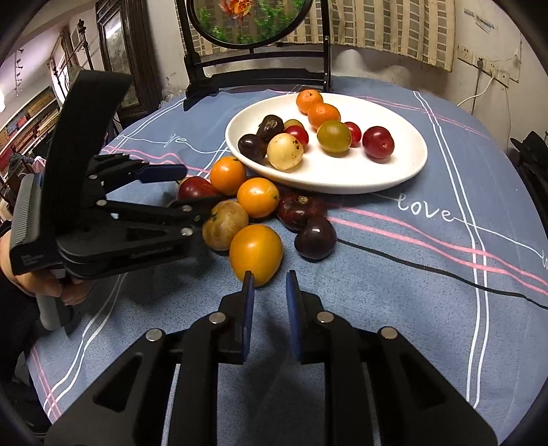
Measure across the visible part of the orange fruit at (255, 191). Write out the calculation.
Physical span ≈ 3.5 cm
Edges: (246, 180), (271, 212)
Span in the image = √((271 − 246)² + (212 − 180)²) = 41 px
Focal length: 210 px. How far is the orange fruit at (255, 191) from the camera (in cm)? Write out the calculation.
Distance from the camera = focal length × physical span ÷ span in the image = 210 × 3.5 ÷ 41 = 17.9 cm
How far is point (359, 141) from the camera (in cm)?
23.0
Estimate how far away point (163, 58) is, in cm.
102.8
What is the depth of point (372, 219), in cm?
16.6
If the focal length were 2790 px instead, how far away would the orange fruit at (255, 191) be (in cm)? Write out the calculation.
Distance from the camera = focal length × physical span ÷ span in the image = 2790 × 3.5 ÷ 41 = 238.2 cm
